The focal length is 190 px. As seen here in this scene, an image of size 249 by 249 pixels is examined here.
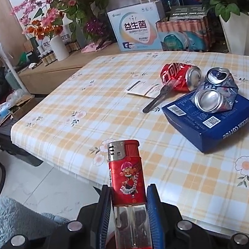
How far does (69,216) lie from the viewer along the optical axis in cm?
83.3

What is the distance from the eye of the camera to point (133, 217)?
0.11 m

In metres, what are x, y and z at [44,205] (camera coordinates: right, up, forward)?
(-0.464, -0.448, 0.929)

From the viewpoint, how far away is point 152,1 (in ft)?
2.42

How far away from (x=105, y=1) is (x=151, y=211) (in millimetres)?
1321

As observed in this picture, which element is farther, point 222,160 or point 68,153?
point 68,153

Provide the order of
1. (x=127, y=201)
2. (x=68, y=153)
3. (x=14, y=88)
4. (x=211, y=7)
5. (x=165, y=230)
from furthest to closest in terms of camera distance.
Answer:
(x=14, y=88), (x=211, y=7), (x=68, y=153), (x=127, y=201), (x=165, y=230)

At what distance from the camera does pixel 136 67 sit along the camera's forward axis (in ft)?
2.20

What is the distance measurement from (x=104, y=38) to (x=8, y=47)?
132.5cm

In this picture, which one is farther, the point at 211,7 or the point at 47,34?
the point at 47,34

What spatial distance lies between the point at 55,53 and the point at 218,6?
119.2 cm

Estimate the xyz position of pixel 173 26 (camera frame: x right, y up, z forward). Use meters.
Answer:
(0.191, 0.396, 0.659)

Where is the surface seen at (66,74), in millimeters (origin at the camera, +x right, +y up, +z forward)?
(-388, 345, 1197)

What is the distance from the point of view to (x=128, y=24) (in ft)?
2.76

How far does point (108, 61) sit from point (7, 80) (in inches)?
56.79

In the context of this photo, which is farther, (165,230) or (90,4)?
(90,4)

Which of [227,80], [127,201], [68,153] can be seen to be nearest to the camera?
[127,201]

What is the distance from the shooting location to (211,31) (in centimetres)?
67.5

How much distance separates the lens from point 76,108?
564 millimetres

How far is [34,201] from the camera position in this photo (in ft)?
3.18

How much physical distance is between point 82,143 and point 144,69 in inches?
13.94

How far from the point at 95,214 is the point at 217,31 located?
3.071 ft

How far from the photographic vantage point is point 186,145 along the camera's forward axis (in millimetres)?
332
